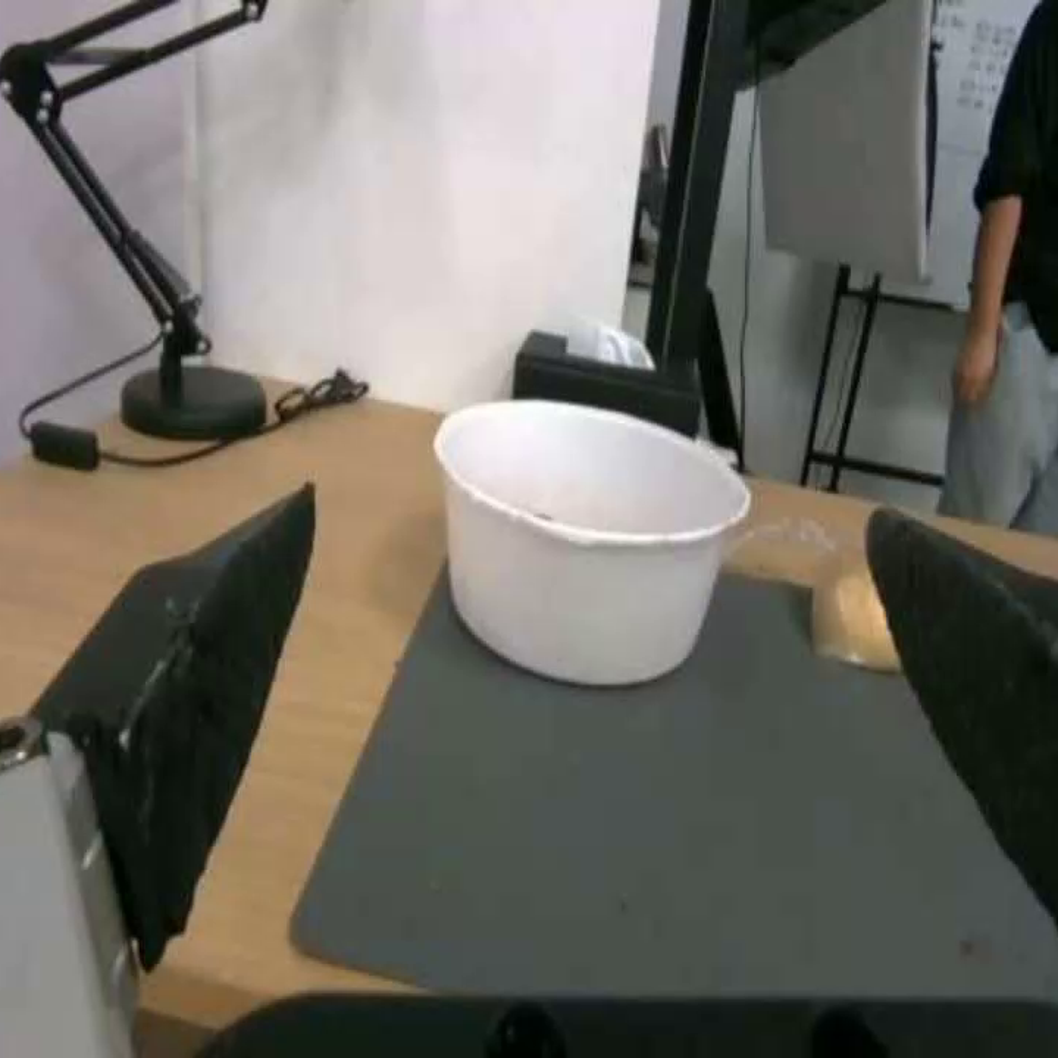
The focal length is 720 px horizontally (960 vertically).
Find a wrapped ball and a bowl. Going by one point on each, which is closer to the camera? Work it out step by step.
Wrapped ball: pixel (854, 617), depth ≈ 53.4 cm
Bowl: pixel (585, 537), depth ≈ 41.7 cm
Depths: 41.7 < 53.4
Closer: bowl
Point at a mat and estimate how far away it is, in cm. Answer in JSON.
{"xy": [651, 823], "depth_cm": 38.5}
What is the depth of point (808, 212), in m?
1.88
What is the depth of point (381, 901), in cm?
32.9
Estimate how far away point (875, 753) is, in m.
0.46
